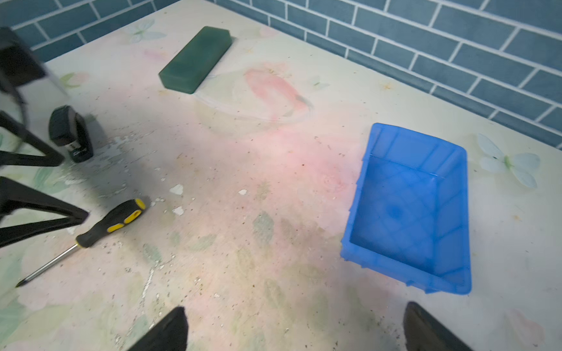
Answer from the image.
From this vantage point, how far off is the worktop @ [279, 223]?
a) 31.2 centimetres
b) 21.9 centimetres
a
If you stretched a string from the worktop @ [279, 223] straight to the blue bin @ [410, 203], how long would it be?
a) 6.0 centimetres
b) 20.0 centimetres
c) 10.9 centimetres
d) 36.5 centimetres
b
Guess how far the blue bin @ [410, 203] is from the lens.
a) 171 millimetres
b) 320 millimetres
b
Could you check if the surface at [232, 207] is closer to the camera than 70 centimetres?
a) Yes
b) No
a
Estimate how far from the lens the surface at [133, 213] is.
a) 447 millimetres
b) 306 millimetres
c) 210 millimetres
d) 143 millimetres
b
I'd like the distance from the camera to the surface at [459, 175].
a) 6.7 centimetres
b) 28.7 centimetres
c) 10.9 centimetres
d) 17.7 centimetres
b
